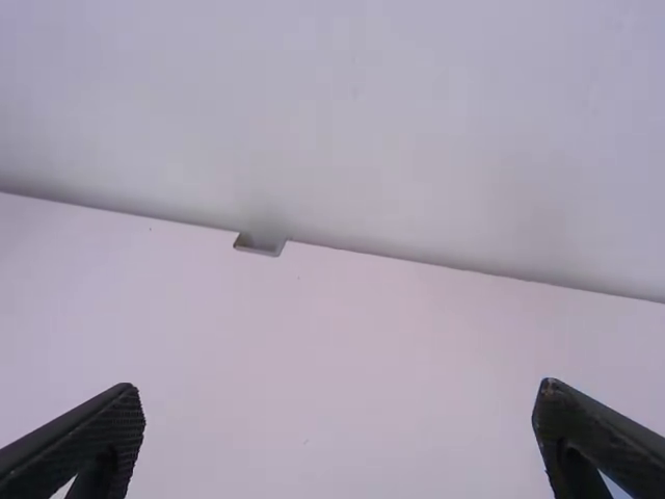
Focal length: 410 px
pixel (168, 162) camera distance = 0.52 meters
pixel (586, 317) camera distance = 0.45 meters
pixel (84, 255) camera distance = 0.52 meters
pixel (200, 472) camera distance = 0.34 meters
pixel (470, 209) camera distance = 0.46 meters
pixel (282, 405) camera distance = 0.38 meters
